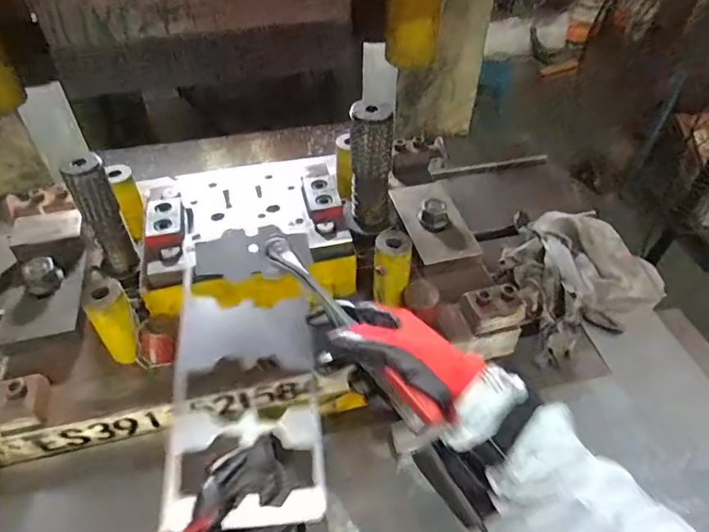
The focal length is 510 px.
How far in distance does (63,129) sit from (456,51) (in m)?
0.836

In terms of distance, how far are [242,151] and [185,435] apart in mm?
1149

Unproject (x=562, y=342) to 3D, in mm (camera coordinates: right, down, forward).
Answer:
(300, 110, 740)

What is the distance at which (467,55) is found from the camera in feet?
3.318

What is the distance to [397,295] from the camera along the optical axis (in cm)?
57.1

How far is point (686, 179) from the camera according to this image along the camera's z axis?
2.261m

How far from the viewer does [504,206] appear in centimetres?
103.0

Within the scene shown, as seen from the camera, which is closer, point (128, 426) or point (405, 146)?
point (128, 426)

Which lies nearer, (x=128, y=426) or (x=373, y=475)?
(x=128, y=426)

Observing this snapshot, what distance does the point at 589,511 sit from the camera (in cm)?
33.2

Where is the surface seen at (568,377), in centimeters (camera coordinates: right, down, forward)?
(29.0, 15.1, 69.7)

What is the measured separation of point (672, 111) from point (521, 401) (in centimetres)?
245.6

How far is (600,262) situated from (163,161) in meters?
1.124

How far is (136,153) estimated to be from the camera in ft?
4.739

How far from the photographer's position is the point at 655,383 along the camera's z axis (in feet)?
2.316

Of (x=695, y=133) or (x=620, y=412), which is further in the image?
(x=695, y=133)

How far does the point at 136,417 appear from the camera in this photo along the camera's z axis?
540 mm

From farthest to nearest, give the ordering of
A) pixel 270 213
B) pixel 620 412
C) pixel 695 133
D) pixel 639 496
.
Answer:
pixel 695 133, pixel 620 412, pixel 270 213, pixel 639 496

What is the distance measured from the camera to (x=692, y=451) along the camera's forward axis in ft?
2.094

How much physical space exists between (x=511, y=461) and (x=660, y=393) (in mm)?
447

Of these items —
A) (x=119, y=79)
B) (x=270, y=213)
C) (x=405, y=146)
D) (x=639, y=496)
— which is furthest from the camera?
(x=405, y=146)

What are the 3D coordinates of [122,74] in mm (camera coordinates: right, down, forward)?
(-177, -146, 392)

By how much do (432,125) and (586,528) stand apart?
2.854 feet
